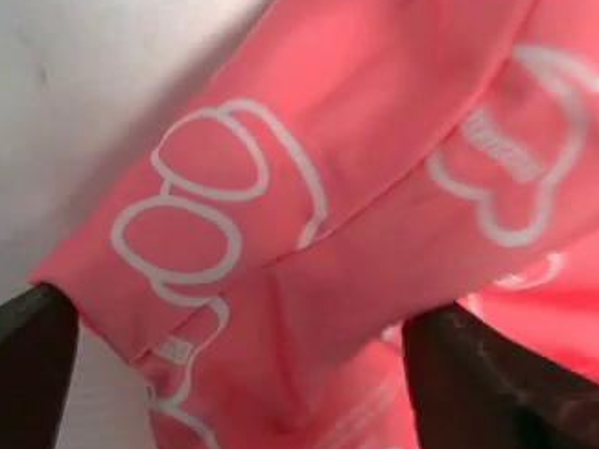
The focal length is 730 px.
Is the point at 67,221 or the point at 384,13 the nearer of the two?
the point at 384,13

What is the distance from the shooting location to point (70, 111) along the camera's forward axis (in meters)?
0.155

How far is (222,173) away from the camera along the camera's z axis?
0.460 feet

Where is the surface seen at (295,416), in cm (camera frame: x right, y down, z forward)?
(-0.1, 4.1, 15.4)

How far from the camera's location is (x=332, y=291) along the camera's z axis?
140mm

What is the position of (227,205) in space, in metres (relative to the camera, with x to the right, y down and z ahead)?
(-0.014, -0.004, 0.140)

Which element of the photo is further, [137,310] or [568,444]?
[137,310]

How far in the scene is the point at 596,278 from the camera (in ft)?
0.602

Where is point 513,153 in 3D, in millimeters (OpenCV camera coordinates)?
(35, -12, 121)

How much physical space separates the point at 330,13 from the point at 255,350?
69 millimetres

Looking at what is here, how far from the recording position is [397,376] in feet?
0.527

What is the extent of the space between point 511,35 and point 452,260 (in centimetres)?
3.8

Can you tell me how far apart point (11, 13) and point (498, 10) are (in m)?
0.096

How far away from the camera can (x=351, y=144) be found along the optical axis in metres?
0.138

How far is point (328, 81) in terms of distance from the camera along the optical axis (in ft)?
0.462

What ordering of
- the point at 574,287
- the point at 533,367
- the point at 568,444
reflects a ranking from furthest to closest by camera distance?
the point at 574,287 → the point at 533,367 → the point at 568,444

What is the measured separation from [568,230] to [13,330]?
3.60 inches

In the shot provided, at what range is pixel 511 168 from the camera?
122 millimetres

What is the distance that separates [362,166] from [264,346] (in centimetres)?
4.2

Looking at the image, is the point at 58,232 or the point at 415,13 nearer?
the point at 415,13

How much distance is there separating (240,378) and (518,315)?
0.075 metres

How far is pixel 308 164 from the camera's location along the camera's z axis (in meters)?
0.140

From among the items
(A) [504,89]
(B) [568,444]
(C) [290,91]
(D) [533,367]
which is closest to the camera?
(B) [568,444]
